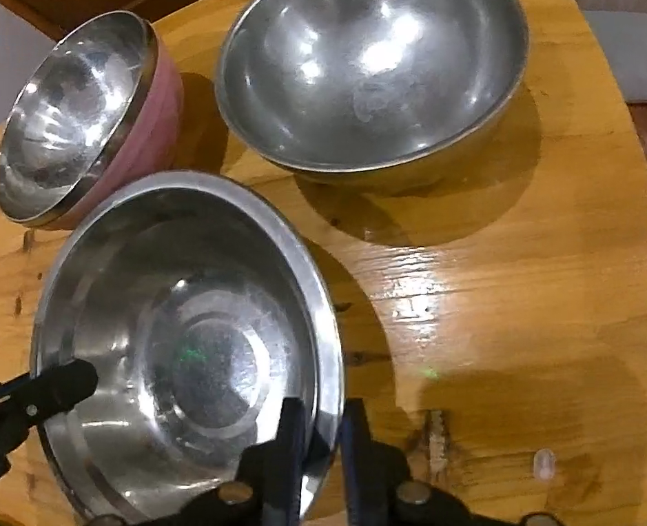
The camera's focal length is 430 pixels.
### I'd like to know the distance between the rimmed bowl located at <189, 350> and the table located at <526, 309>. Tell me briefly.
roughly 14.6 centimetres

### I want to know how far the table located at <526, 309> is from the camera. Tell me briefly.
Estimated at 14.6 centimetres.

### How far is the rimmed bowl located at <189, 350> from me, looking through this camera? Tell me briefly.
18.4 centimetres.

